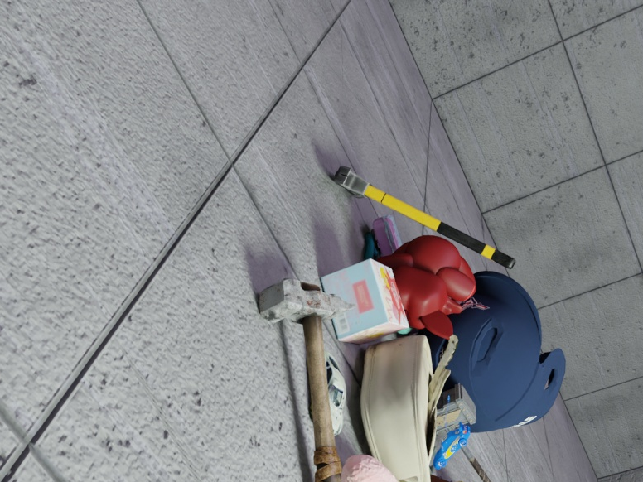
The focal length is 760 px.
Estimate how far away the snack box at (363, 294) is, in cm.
104.7
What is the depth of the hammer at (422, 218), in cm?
121.1
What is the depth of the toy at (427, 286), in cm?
117.1
